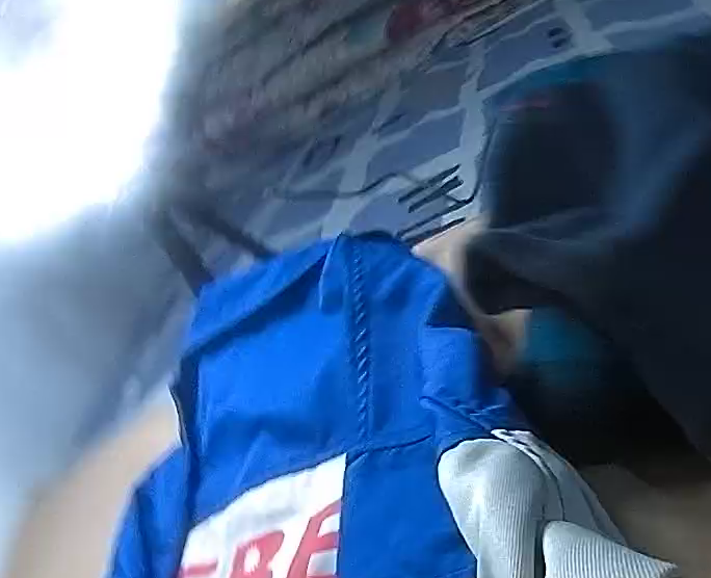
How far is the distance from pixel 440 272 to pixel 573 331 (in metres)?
0.110

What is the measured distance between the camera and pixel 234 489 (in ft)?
1.213

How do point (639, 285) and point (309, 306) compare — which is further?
point (309, 306)

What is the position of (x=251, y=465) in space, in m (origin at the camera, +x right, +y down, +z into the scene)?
(-0.064, 0.100, 0.370)

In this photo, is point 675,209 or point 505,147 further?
point 505,147

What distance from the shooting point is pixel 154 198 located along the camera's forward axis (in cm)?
51.7

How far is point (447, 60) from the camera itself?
881 mm

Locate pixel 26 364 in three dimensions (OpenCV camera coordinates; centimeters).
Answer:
(-43.7, 6.4, 76.8)

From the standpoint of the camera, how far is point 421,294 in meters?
0.323

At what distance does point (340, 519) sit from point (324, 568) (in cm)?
2.4

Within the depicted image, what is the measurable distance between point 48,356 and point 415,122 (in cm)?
54.7

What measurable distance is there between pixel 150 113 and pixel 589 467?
1.411ft

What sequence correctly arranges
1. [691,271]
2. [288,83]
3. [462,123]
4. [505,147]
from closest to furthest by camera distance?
1. [691,271]
2. [505,147]
3. [462,123]
4. [288,83]

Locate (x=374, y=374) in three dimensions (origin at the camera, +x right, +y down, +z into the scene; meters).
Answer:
(0.010, 0.043, 0.321)

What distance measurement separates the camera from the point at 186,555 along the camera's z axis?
0.358 meters

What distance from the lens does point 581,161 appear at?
258 millimetres

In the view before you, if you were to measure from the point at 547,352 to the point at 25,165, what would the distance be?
0.486m

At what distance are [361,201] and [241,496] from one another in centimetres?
35.9

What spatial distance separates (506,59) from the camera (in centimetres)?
74.4

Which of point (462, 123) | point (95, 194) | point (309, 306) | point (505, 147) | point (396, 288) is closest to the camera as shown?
point (505, 147)

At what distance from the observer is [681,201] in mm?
207

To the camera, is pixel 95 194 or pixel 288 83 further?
pixel 288 83

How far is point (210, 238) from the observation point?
541 mm
